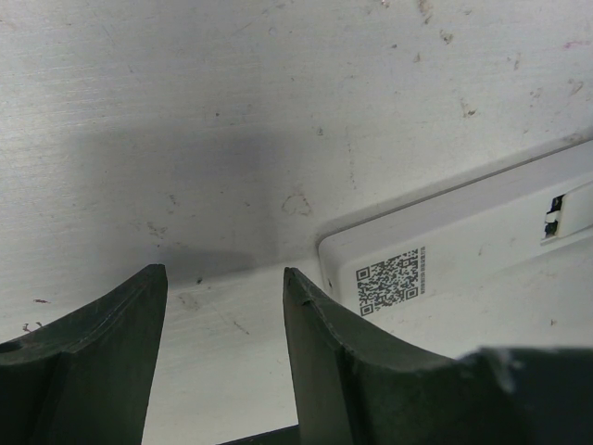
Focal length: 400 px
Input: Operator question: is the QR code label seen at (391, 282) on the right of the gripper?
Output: Yes.
